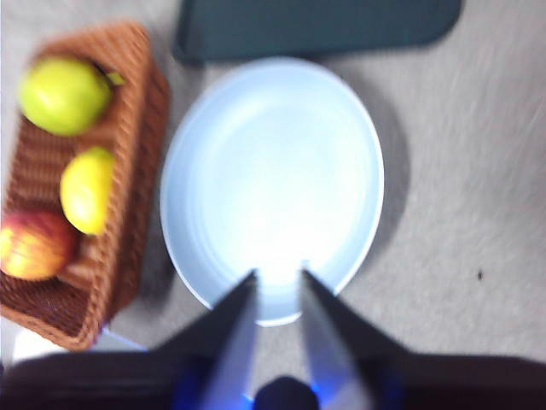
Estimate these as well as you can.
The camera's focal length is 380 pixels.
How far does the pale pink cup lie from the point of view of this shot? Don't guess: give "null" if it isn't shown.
null

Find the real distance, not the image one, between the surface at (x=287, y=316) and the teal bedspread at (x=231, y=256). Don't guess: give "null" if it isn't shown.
null

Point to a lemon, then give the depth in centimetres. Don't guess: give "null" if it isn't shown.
(x=84, y=190), 34.5 cm

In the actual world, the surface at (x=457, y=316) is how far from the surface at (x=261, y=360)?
about 15.1 cm

